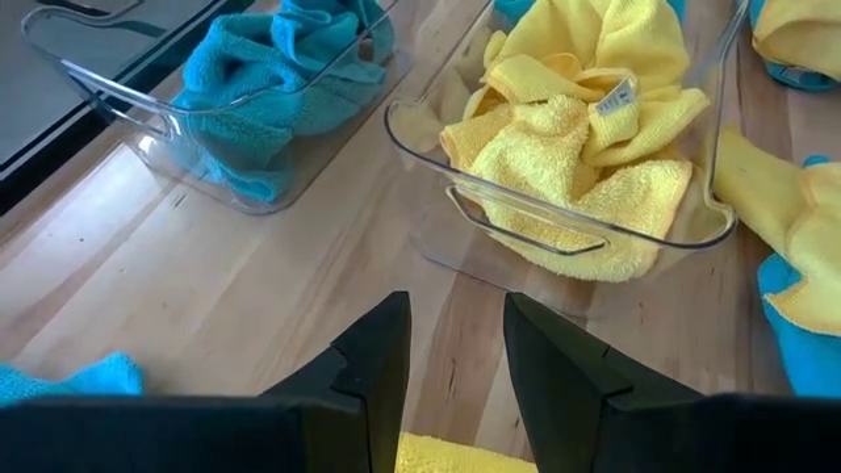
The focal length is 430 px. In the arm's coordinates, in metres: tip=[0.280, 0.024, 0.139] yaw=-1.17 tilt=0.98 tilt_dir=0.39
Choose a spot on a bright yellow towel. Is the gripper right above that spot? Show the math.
Bright yellow towel: pixel (427, 455)
Going straight down, the gripper lands at: (441, 435)
Offset right in the image: about -0.008 m
Offset up in the image: about -0.016 m
Image right, in the arm's axes = (cos(yaw), sin(yaw)) = (cos(-1.17), sin(-1.17)) = (0.390, -0.921)
Image up, in the arm's axes = (-sin(yaw), cos(yaw)) = (0.921, 0.390)
Move = offset right * image right + offset up * image up = -0.008 * (0.390, -0.921) + (-0.016) * (0.921, 0.390) = (-0.018, 0.001) m
Goal = tip + move = (0.280, 0.024) + (-0.018, 0.001) = (0.262, 0.025) m
Distance to move = sqrt((-0.018)^2 + 0.001^2) = 0.018 m
Lined up (within 0.02 m)? 0.018 < 0.02, so yes
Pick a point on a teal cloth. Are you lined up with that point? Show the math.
Teal cloth: pixel (810, 350)
Going straight down, the gripper lands at: (441, 435)
Offset right in the image: about 0.191 m
Offset up in the image: about 0.033 m
Image right, in the arm's axes = (cos(yaw), sin(yaw)) = (cos(-1.17), sin(-1.17)) = (0.390, -0.921)
Image up, in the arm's axes = (-sin(yaw), cos(yaw)) = (0.921, 0.390)
Move = offset right * image right + offset up * image up = 0.191 * (0.390, -0.921) + 0.033 * (0.921, 0.390) = (0.105, -0.163) m
Goal = tip + move = (0.280, 0.024) + (0.105, -0.163) = (0.385, -0.139) m
Distance to move = sqrt(0.105^2 + (-0.163)^2) = 0.194 m
Lined up (within 0.02 m)? 0.194 >= 0.02, so no
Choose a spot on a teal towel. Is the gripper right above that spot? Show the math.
Teal towel: pixel (112, 376)
Going straight down, the gripper lands at: (441, 435)
Offset right in the image: about -0.171 m
Offset up in the image: about 0.024 m
Image right, in the arm's axes = (cos(yaw), sin(yaw)) = (cos(-1.17), sin(-1.17)) = (0.390, -0.921)
Image up, in the arm's axes = (-sin(yaw), cos(yaw)) = (0.921, 0.390)
Move = offset right * image right + offset up * image up = -0.171 * (0.390, -0.921) + 0.024 * (0.921, 0.390) = (-0.045, 0.167) m
Goal = tip + move = (0.280, 0.024) + (-0.045, 0.167) = (0.235, 0.191) m
Distance to move = sqrt((-0.045)^2 + 0.167^2) = 0.173 m
Lined up (within 0.02 m)? 0.173 >= 0.02, so no
